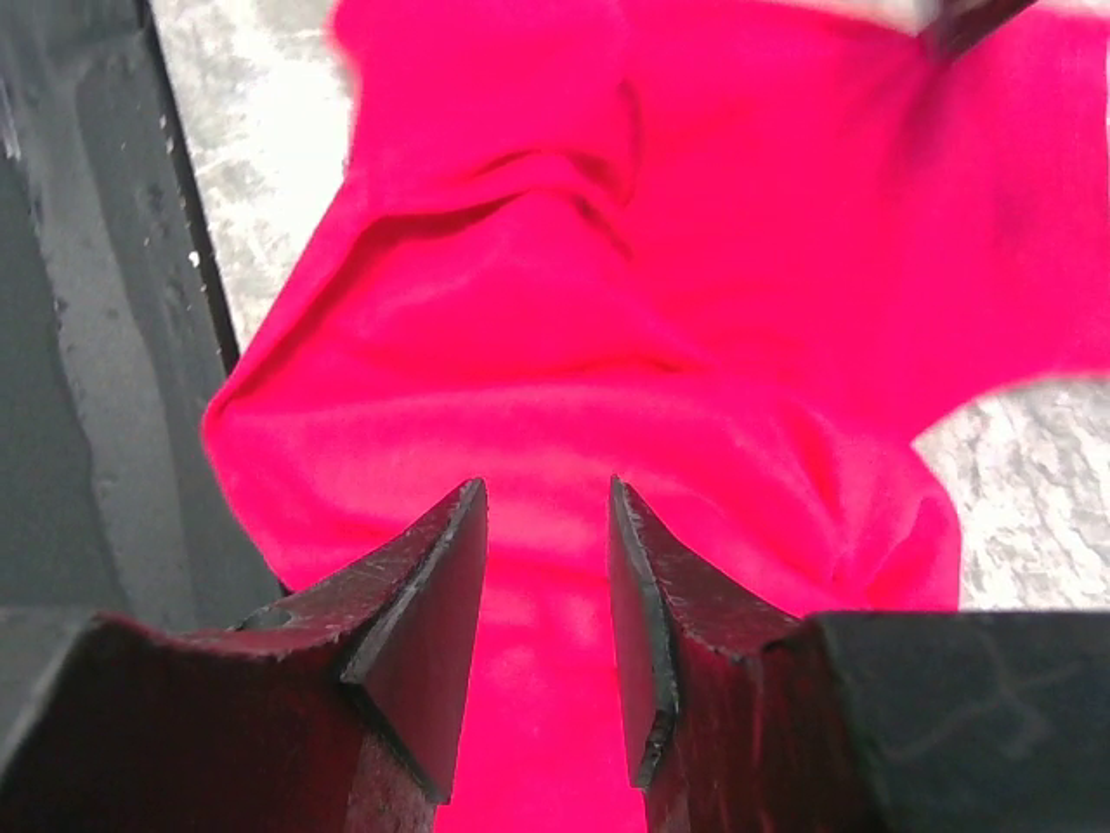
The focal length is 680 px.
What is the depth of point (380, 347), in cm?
27.7
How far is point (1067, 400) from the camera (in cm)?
29.8
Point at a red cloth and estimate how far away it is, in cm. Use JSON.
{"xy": [696, 250], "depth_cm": 29.4}
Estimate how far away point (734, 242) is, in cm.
29.4
